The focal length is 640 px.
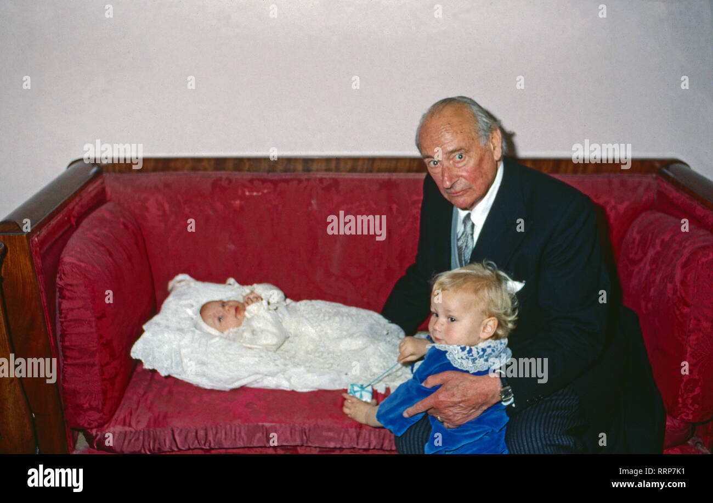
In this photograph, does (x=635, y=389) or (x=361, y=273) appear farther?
(x=361, y=273)

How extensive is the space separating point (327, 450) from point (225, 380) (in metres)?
0.39

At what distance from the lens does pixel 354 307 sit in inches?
92.1

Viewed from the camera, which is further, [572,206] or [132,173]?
[132,173]

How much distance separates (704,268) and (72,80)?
229 cm

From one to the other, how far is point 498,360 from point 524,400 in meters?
0.13

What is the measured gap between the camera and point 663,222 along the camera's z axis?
210 centimetres

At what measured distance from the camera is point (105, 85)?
245 centimetres

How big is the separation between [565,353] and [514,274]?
0.87ft

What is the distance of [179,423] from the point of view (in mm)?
1922

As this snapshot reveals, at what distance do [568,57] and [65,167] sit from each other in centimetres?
203

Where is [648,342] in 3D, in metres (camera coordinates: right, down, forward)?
(0.92, 0.29, 2.01)

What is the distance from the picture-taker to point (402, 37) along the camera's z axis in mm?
2398

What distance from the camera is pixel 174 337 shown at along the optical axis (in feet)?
6.76

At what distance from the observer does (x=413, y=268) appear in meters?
2.19

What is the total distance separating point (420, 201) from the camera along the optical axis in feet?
7.67

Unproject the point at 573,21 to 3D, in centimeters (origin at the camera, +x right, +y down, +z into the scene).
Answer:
(81, -86, 238)

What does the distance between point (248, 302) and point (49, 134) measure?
1109 mm

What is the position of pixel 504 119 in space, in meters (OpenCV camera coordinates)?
(0.58, -0.52, 2.49)

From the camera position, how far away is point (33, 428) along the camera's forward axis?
1846mm
